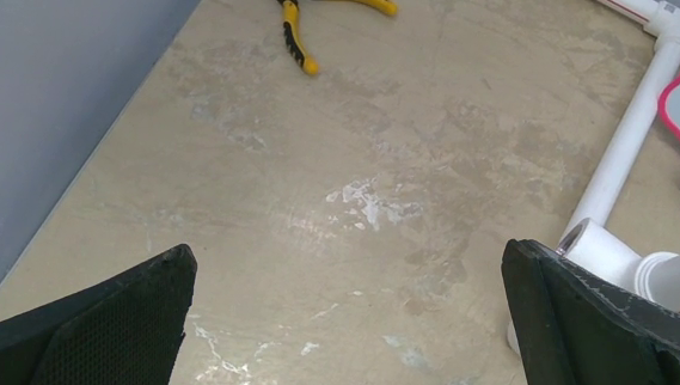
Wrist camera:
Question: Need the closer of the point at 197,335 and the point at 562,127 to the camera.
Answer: point at 197,335

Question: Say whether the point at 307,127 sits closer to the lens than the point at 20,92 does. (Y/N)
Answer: N

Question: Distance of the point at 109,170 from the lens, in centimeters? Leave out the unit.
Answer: 41.9

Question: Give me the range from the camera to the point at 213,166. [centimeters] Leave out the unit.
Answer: 42.4

